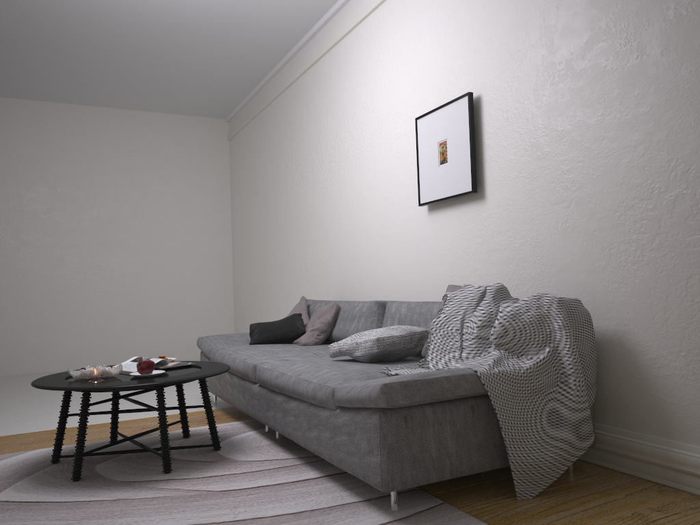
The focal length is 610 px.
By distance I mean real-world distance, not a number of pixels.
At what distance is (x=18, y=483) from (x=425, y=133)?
2865 millimetres

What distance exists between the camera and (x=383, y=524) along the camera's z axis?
2096 mm

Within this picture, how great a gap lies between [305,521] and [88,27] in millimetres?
4900

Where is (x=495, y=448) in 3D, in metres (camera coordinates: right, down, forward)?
(0.48, 0.72, 2.37)

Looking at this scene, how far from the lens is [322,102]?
213 inches

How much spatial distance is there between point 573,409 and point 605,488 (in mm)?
347

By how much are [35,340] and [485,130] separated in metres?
6.08

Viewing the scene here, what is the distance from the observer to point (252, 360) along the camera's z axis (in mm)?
3586

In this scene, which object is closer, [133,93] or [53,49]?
[53,49]

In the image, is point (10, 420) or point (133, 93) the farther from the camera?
point (133, 93)

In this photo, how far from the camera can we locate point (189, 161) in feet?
26.3

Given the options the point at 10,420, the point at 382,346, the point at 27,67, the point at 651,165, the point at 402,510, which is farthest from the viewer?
the point at 27,67

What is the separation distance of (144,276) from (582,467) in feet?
20.7

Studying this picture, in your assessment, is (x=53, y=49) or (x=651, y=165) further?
(x=53, y=49)

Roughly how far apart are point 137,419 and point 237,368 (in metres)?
0.97

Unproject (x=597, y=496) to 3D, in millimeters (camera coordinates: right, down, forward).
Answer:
(857, 894, 2319)

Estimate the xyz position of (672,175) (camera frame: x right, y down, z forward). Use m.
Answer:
(1.18, -0.35, 2.39)

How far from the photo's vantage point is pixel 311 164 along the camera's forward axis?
5.68 metres

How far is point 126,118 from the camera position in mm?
7662

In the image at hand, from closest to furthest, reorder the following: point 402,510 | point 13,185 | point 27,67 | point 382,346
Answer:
1. point 402,510
2. point 382,346
3. point 27,67
4. point 13,185

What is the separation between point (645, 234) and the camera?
250cm

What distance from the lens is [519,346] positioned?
2.52 meters

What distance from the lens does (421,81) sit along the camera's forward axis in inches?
157
